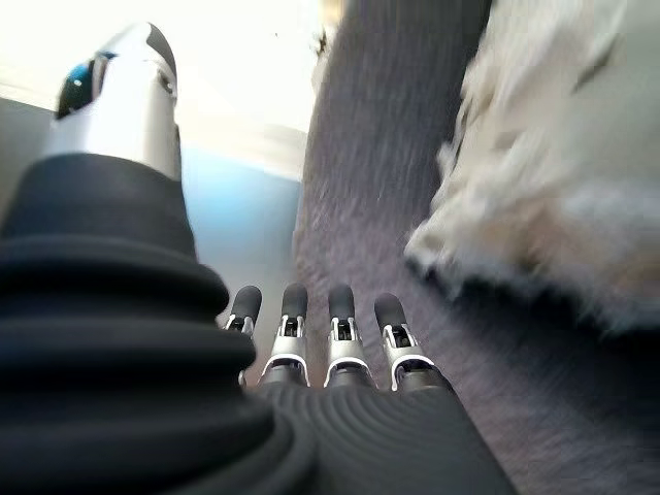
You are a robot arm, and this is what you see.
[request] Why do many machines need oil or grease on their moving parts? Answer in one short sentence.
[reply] It reduces friction and wear between the parts.
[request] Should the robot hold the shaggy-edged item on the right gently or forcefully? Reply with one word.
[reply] Gently
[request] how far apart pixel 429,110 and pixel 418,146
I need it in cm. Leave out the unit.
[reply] 5.4
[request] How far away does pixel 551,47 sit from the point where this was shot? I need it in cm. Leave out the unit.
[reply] 19.3
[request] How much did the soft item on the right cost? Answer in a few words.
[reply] Can't tell from the photo.
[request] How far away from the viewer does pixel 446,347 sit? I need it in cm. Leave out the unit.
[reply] 26.5
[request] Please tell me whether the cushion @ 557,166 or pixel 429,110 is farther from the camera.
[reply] pixel 429,110
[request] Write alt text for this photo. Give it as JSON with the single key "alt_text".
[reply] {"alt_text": "A robot hand with black fingertips reaches over a fuzzy grey surface, with a cream, ragged-edged soft item at the right."}
